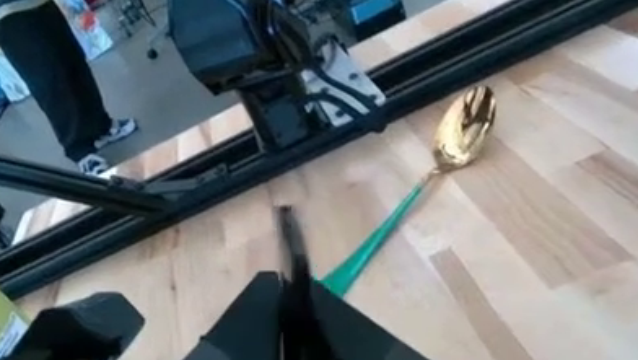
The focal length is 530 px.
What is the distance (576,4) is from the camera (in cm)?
48.0

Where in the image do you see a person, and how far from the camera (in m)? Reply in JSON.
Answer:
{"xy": [28, 13], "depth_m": 1.848}

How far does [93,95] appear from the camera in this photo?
86.24 inches

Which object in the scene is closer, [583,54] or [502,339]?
[502,339]

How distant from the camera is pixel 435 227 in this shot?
14.13 inches

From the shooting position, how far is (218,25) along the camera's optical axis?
392 mm

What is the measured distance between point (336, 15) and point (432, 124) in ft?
7.52

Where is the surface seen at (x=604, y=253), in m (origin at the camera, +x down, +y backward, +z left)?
(0.039, -0.301, -0.148)

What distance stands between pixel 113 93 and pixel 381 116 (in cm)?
303.2

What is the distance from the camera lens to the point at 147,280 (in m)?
0.42

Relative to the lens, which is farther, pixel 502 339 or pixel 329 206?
pixel 329 206

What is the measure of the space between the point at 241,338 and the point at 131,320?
125 mm

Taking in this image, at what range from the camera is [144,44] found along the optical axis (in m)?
3.74

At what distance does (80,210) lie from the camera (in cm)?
54.6

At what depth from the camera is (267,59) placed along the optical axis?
0.42 metres

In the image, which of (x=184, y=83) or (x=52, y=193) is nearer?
(x=52, y=193)

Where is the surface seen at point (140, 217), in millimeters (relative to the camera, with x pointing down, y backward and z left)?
(34, -468, 164)

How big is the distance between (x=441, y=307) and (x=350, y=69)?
0.29m
